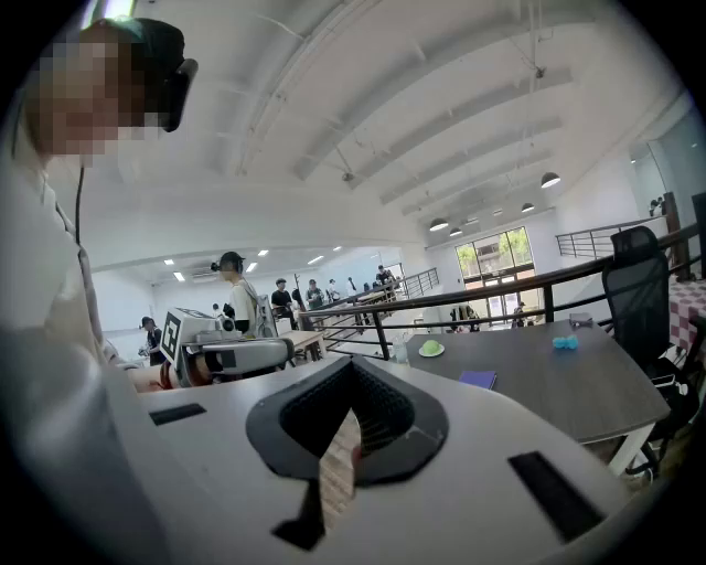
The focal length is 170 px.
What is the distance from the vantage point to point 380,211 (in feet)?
15.999

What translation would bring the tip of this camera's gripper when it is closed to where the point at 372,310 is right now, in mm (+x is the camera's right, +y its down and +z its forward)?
(201, 294, 1545)

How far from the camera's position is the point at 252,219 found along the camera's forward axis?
7.838ft

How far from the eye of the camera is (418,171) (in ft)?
12.816

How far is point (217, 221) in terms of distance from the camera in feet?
6.586

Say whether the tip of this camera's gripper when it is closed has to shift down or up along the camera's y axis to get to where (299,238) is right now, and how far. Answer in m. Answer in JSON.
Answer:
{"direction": "up", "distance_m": 0.745}

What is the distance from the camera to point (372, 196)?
15.368ft

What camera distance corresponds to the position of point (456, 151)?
316.2 cm

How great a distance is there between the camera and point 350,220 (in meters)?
3.986

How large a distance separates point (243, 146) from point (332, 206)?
2.235m

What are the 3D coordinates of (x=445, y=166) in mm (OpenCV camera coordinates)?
(2418, -2896, 3576)

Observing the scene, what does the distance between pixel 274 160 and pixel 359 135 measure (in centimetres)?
159.7

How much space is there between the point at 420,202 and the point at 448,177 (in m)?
1.294

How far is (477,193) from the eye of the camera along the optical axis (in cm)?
463.2

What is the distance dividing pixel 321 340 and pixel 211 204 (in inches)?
102.81

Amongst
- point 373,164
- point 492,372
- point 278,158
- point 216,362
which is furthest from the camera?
point 373,164

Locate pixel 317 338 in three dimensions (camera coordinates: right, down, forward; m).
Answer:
(-0.475, 0.821, 2.100)

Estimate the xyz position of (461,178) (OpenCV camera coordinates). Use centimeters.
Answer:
(329.6, -297.8, 409.5)

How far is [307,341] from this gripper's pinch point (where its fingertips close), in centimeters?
210.9

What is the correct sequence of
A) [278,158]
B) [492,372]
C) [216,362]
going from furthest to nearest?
1. [278,158]
2. [492,372]
3. [216,362]

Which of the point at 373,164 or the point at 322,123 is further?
the point at 373,164

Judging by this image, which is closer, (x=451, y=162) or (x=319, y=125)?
(x=319, y=125)

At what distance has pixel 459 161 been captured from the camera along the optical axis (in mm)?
3325

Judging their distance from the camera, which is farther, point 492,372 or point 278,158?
point 278,158

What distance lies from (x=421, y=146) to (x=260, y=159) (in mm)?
3266

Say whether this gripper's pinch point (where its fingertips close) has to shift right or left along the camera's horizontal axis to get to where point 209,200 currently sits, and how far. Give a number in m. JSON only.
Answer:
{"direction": "left", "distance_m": 2.191}

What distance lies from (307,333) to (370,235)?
10.085ft
